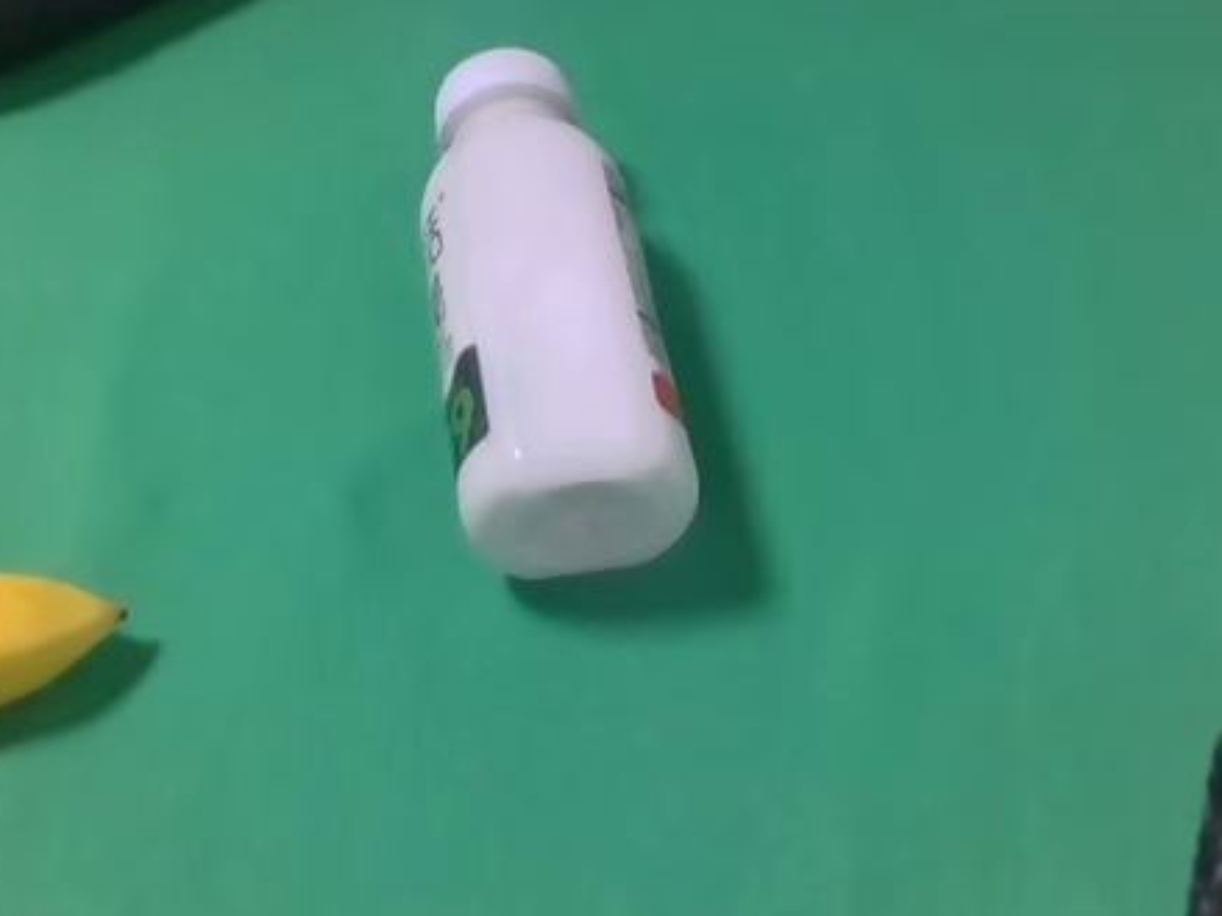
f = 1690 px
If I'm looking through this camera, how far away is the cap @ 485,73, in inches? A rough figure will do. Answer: 19 in
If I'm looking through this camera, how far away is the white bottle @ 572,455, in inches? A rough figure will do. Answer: 15 in
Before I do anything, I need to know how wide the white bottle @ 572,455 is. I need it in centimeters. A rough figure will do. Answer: 5 cm
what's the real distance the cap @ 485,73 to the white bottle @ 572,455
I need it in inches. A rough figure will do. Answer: 5 in
